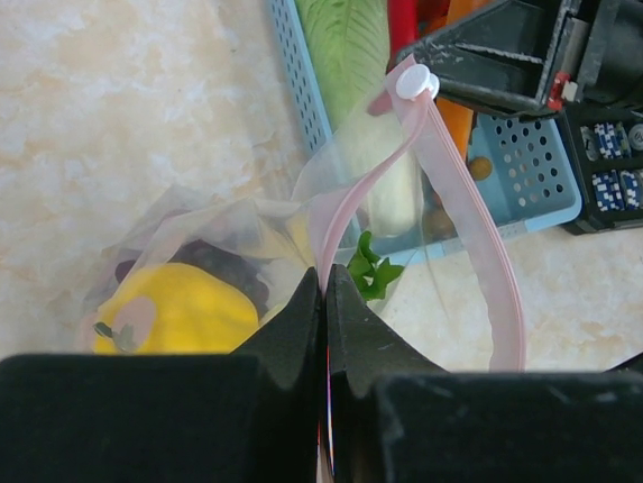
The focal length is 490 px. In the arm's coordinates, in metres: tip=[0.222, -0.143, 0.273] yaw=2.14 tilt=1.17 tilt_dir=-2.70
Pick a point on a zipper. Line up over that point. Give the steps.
Zipper: pixel (472, 226)
Spot straight below the gripper: (237, 324)
Error right in the image ≈ 0.065 m
Error up in the image ≈ 0.025 m
Image right, in the arm's axes = (cos(yaw), sin(yaw)) = (cos(2.14), sin(2.14)) = (-0.539, 0.842)
Image up, in the arm's axes = (-sin(yaw), cos(yaw)) = (-0.842, -0.539)
Move = error right × image right + error up × image up = 0.065 × (-0.539, 0.842) + 0.025 × (-0.842, -0.539) = (-0.056, 0.041) m
New position = tip + move = (0.222, -0.143) + (-0.056, 0.041) = (0.166, -0.102) m
Length of the move = √((-0.056)² + 0.041²) = 0.069 m
Lined up already (within 0.02 m)? 0.069 ≥ 0.02, so no
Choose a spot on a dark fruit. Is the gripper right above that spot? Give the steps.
Dark fruit: pixel (208, 260)
Spot straight below the gripper: (237, 324)
Error right in the image ≈ -0.029 m
Error up in the image ≈ 0.036 m
Image right, in the arm's axes = (cos(yaw), sin(yaw)) = (cos(2.14), sin(2.14)) = (-0.539, 0.842)
Image up, in the arm's axes = (-sin(yaw), cos(yaw)) = (-0.842, -0.539)
Move = error right × image right + error up × image up = -0.029 × (-0.539, 0.842) + 0.036 × (-0.842, -0.539) = (-0.015, -0.044) m
New position = tip + move = (0.222, -0.143) + (-0.015, -0.044) = (0.207, -0.187) m
Length of the move = √((-0.015)² + (-0.044)²) = 0.046 m
Lined up (within 0.02 m)? 0.046 ≥ 0.02, so no
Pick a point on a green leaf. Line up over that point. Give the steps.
Green leaf: pixel (371, 272)
Spot straight below the gripper: (237, 324)
Error right in the image ≈ 0.089 m
Error up in the image ≈ 0.036 m
Image right, in the arm's axes = (cos(yaw), sin(yaw)) = (cos(2.14), sin(2.14)) = (-0.539, 0.842)
Image up, in the arm's axes = (-sin(yaw), cos(yaw)) = (-0.842, -0.539)
Move = error right × image right + error up × image up = 0.089 × (-0.539, 0.842) + 0.036 × (-0.842, -0.539) = (-0.078, 0.056) m
New position = tip + move = (0.222, -0.143) + (-0.078, 0.056) = (0.144, -0.087) m
Length of the move = √((-0.078)² + 0.056²) = 0.096 m
Lined up already (within 0.02 m)? 0.096 ≥ 0.02, so no
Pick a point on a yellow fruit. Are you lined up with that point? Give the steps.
Yellow fruit: pixel (174, 308)
Spot straight below the gripper: (237, 324)
Error right in the image ≈ -0.047 m
Error up in the image ≈ 0.001 m
Image right, in the arm's axes = (cos(yaw), sin(yaw)) = (cos(2.14), sin(2.14)) = (-0.539, 0.842)
Image up, in the arm's axes = (-sin(yaw), cos(yaw)) = (-0.842, -0.539)
Move = error right × image right + error up × image up = -0.047 × (-0.539, 0.842) + 0.001 × (-0.842, -0.539) = (0.024, -0.040) m
New position = tip + move = (0.222, -0.143) + (0.024, -0.040) = (0.246, -0.183) m
Length of the move = √(0.024² + (-0.040)²) = 0.047 m
Lined up (within 0.02 m)? 0.047 ≥ 0.02, so no
